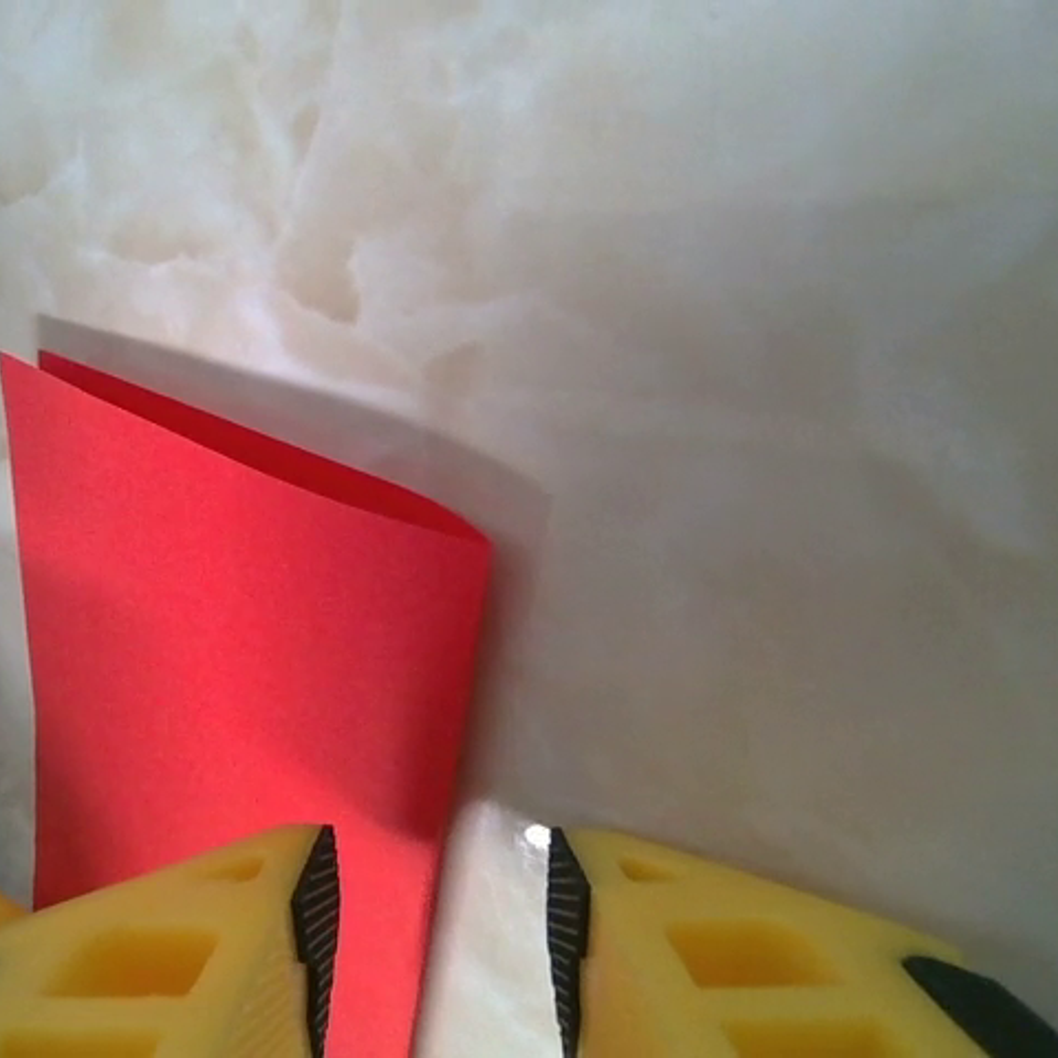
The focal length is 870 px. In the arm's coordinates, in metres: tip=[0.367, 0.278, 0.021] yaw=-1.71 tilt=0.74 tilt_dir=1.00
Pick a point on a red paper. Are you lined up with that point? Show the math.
Red paper: pixel (254, 611)
Where the gripper would land if lowered straight down: (492, 834)
Offset right in the image ~ -0.037 m
Offset up in the image ~ 0.021 m
Image right, in the arm's axes = (cos(yaw), sin(yaw)) = (cos(-1.71), sin(-1.71)) = (-0.139, -0.990)
Image up, in the arm's axes = (-sin(yaw), cos(yaw)) = (0.990, -0.139)
Move = offset right * image right + offset up * image up = -0.037 * (-0.139, -0.990) + 0.021 * (0.990, -0.139) = (0.026, 0.034) m
Goal = tip + move = (0.367, 0.278) + (0.026, 0.034) = (0.393, 0.312) m
Length of the move = sqrt(0.026**2 + 0.034**2) = 0.043 m
Lined up (within 0.02 m)? 0.043 >= 0.02, so no
